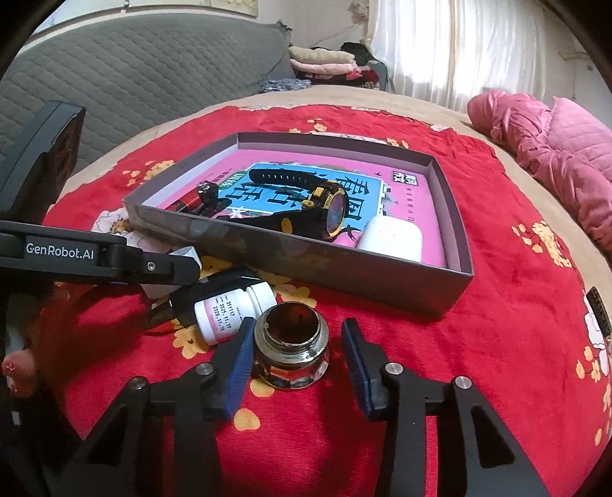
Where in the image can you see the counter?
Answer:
The camera can't see the counter from here.
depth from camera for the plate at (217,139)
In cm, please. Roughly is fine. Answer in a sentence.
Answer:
There isn't a plate in this view.
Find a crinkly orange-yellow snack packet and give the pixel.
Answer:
I don't see the crinkly orange-yellow snack packet anywhere in the frame.
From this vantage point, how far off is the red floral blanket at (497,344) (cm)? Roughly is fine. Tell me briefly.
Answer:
Depth: 11 cm.
